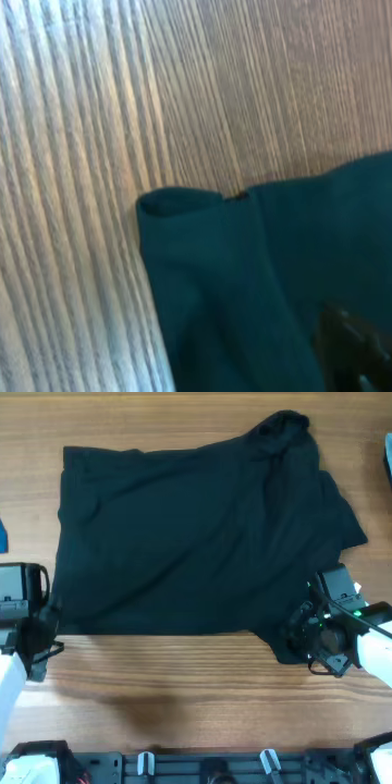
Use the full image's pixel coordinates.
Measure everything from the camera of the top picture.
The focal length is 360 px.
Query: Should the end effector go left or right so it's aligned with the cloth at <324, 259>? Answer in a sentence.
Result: For the cloth at <324, 259>, it's right.
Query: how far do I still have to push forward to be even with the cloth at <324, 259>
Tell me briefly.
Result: The cloth at <324, 259>: 8.3 centimetres.
